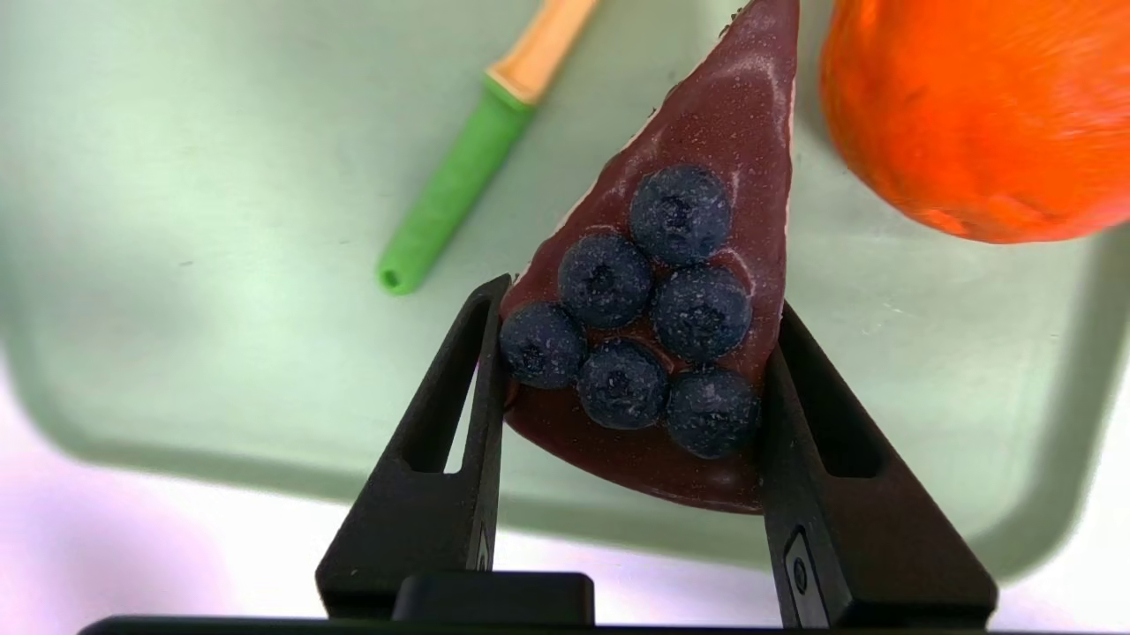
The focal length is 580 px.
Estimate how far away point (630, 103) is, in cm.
16.1
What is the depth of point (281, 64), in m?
0.181
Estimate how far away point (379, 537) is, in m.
0.077
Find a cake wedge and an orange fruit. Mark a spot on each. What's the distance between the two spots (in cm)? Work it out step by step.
Cake wedge: at (672, 336), depth: about 10.4 cm
Orange fruit: at (981, 115), depth: about 8.6 cm
Offset in the image plane: about 5.6 cm
Depth offset = 10.4 - 8.6 = 1.8 cm
Total distance = sqrt(offset in the image plane^2 + depth offset^2) = sqrt(5.6^2 + 1.8^2) = 5.9 cm
